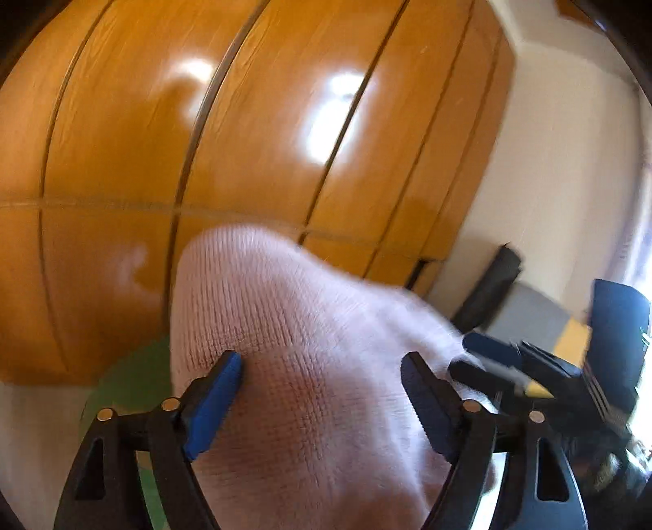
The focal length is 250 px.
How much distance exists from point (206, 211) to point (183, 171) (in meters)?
0.12

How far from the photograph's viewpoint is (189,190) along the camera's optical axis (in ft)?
1.66

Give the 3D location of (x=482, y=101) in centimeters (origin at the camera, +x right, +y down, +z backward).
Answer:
(85.7, -97.5, -88.7)

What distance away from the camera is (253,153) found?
1.793 ft

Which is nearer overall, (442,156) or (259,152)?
(259,152)

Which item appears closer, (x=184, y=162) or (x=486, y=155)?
(x=184, y=162)

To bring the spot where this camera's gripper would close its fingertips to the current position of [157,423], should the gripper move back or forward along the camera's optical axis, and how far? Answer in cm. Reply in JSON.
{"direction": "back", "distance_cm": 7.2}

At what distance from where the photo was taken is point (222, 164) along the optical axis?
0.52 m

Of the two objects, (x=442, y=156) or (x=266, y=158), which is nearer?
(x=266, y=158)

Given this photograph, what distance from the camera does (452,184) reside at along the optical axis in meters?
1.10

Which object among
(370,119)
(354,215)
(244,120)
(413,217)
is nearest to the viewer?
(244,120)

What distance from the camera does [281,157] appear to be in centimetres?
59.3

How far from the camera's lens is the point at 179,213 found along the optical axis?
0.52 meters

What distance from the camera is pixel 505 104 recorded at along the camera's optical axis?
1.02 metres

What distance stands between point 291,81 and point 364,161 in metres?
0.36

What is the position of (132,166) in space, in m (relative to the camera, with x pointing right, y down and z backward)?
(-0.414, -0.257, -0.395)

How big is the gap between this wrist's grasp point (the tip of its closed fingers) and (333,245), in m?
0.76

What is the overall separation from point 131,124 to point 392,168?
82.0 centimetres

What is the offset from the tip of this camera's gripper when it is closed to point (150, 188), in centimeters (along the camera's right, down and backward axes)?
(-38.6, -24.9, -31.8)

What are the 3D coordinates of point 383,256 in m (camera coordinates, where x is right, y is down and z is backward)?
(0.260, -0.117, -1.061)

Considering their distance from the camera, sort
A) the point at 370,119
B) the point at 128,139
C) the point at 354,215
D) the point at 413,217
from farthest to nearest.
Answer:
the point at 413,217, the point at 354,215, the point at 370,119, the point at 128,139

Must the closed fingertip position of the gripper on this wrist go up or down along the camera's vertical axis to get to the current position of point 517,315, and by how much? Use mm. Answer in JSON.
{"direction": "down", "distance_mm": 120}

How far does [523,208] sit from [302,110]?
137.0 cm

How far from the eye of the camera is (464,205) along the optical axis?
4.141 ft

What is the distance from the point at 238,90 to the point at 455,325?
1.48 metres

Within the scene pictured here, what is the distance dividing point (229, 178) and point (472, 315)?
1.28 m

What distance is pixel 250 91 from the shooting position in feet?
1.46
